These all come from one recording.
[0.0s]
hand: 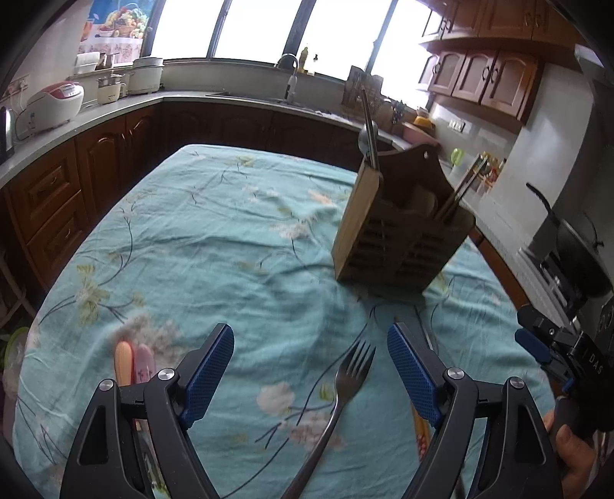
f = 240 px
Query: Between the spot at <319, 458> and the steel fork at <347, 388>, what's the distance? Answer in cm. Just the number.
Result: 7.9
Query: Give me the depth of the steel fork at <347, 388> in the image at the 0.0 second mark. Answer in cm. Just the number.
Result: 21.6
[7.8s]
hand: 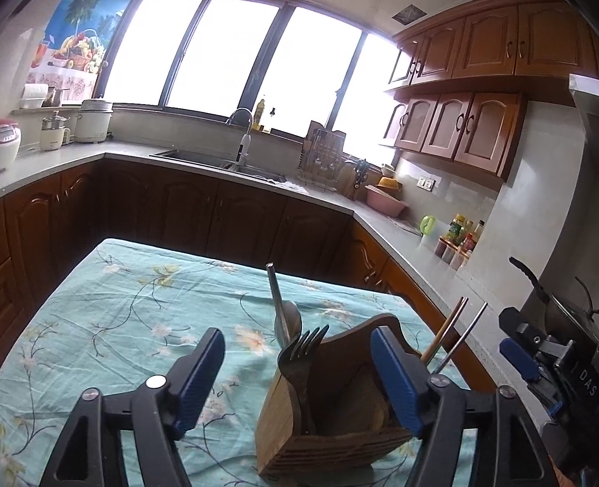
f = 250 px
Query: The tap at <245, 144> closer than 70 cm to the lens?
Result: no
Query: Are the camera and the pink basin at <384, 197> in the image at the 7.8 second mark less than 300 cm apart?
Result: yes
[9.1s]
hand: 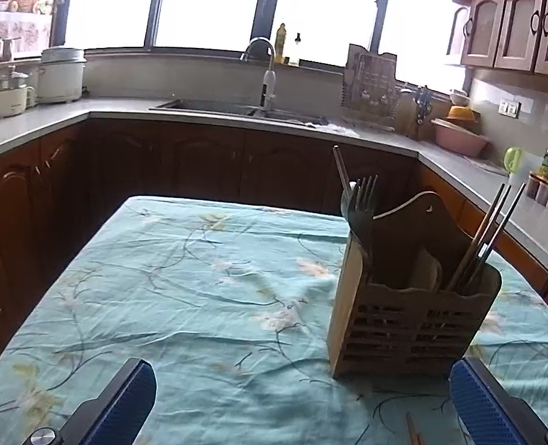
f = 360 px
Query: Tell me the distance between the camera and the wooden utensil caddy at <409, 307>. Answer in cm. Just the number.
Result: 32.8
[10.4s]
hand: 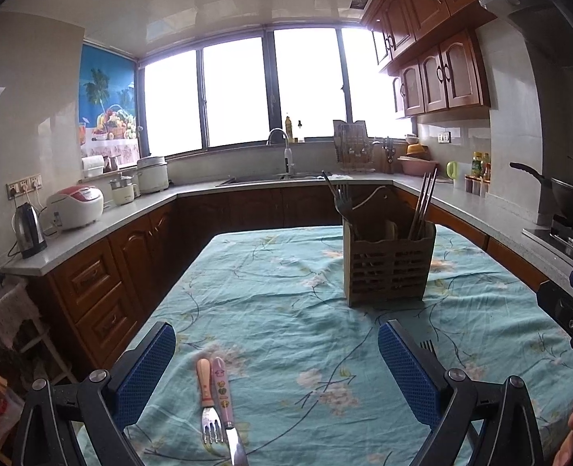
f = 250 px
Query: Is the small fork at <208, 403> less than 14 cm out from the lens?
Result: no
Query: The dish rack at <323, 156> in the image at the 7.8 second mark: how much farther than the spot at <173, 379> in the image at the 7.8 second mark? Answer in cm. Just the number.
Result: 161.1
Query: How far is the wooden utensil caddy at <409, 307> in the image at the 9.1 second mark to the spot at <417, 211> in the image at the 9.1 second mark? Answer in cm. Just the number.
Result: 10.0
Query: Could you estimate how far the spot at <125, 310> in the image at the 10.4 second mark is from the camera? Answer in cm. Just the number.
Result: 92.1
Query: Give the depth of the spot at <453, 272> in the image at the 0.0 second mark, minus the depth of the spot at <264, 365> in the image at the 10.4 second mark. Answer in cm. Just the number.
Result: 18.0
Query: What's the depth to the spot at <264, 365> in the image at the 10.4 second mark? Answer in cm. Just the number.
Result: 25.5
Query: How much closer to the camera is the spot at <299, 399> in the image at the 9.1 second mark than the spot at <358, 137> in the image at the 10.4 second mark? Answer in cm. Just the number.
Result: 150.8
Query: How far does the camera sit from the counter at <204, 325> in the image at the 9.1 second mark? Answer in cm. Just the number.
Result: 40.3
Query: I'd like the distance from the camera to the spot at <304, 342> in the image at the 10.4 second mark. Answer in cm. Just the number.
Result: 28.7
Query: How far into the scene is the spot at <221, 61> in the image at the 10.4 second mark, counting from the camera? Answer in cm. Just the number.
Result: 175.4
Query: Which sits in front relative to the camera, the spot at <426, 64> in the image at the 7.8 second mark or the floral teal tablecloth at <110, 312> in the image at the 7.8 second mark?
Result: floral teal tablecloth at <110, 312> in the image at the 7.8 second mark
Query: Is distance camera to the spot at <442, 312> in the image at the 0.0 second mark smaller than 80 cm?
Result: yes
